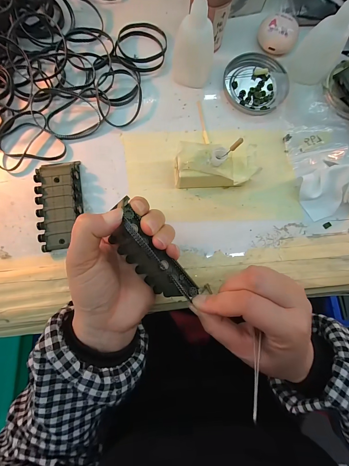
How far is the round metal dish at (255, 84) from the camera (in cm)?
28.2
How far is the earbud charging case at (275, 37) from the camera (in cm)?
28.2
